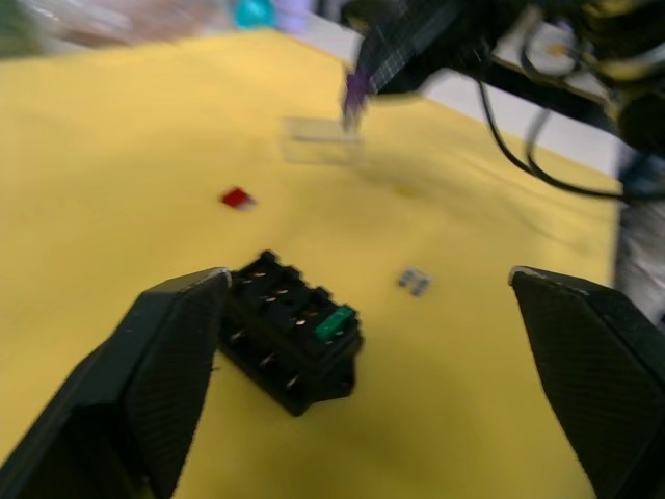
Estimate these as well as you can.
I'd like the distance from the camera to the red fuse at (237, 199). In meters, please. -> Around 0.276 meters.
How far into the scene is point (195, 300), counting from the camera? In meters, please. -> Around 0.080 meters.
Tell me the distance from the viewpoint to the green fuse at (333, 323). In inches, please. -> Around 6.8 inches.
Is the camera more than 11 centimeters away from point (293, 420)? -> Yes.
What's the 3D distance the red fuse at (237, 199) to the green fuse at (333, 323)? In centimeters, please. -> Around 13.8 centimeters.
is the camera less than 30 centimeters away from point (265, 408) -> Yes.
